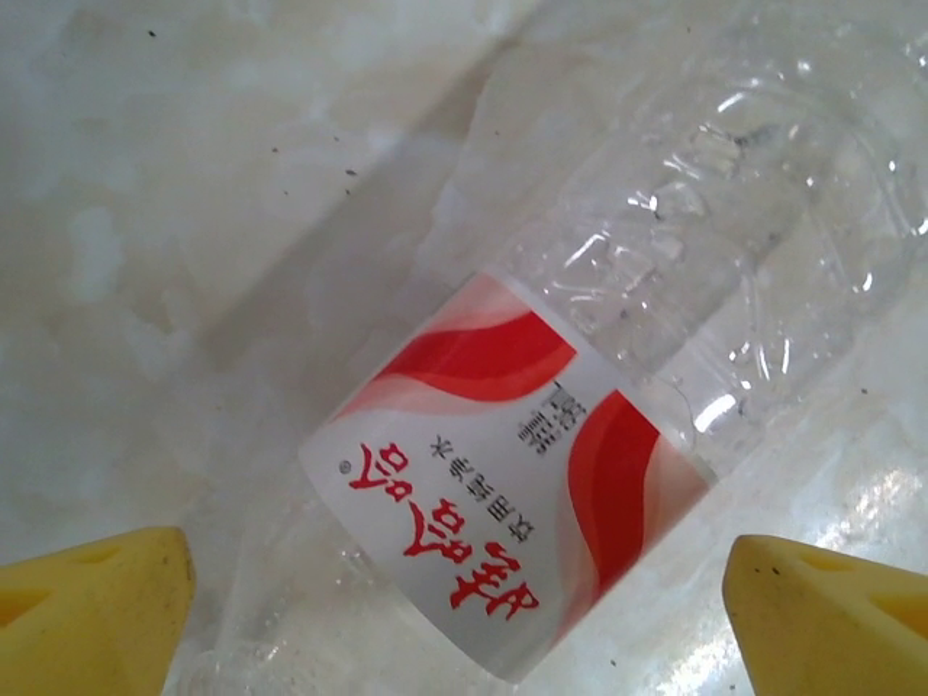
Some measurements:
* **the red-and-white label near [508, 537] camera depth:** 9 cm.
